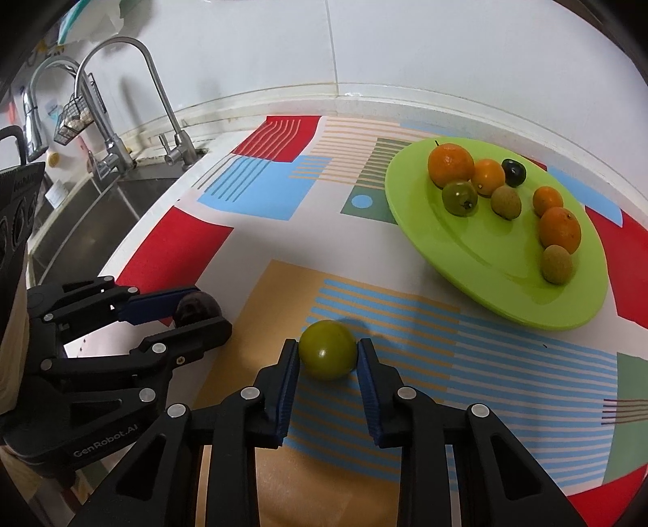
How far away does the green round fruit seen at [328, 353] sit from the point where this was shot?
about 10.6 centimeters
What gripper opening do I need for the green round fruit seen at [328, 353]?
about 2.7 centimeters
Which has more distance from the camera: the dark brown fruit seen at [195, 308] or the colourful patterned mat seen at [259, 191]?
the colourful patterned mat
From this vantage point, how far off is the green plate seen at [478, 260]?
about 14.2 centimeters
